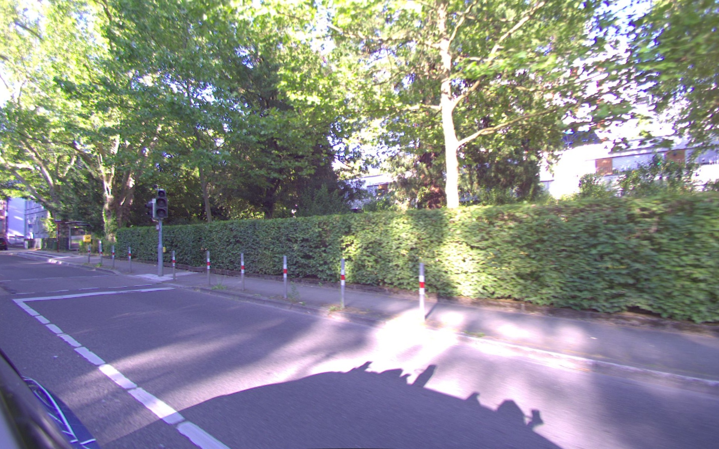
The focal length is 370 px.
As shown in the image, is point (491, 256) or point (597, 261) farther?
point (491, 256)

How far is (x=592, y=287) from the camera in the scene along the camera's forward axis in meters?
5.95

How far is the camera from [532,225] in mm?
6545

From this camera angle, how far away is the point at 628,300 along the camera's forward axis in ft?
18.6

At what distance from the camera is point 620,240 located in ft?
18.8

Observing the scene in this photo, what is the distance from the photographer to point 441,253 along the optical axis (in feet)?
25.0

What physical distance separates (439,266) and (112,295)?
840 centimetres

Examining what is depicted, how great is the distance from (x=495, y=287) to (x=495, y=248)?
0.92 meters

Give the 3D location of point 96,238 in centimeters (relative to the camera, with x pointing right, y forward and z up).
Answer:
(-1936, 2812, -109)

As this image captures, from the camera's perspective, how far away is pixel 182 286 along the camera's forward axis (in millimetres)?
11581

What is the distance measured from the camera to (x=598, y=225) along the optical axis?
20.9 feet

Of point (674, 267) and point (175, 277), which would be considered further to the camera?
point (175, 277)

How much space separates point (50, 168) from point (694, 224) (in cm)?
4683

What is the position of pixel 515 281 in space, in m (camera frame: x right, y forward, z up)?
(2.98, 6.90, -1.05)

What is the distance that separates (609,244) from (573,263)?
1.94 feet

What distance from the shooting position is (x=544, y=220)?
23.1 feet

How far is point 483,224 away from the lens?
23.4 ft

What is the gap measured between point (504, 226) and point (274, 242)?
24.5ft

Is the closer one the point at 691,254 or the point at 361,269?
the point at 691,254

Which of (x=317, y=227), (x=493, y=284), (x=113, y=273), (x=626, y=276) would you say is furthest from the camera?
(x=113, y=273)

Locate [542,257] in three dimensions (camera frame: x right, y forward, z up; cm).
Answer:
(322, 637, -56)

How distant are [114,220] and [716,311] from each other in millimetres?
31219

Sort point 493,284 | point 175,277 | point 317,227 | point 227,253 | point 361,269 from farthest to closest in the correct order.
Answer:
point 175,277, point 227,253, point 317,227, point 361,269, point 493,284
